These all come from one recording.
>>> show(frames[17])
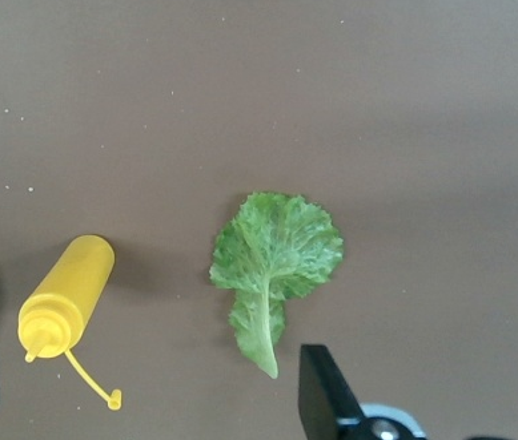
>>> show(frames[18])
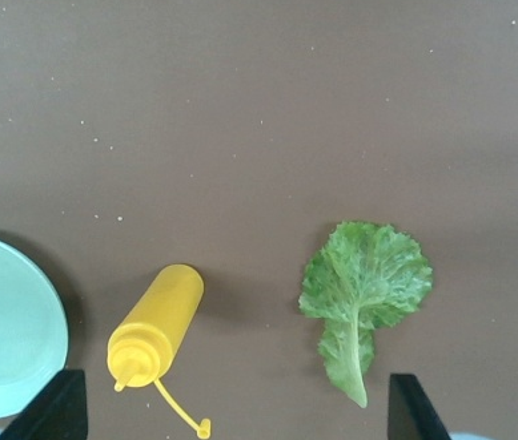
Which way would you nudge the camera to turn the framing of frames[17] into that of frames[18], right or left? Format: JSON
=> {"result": "left"}
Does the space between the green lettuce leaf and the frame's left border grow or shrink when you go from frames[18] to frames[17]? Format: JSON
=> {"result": "shrink"}
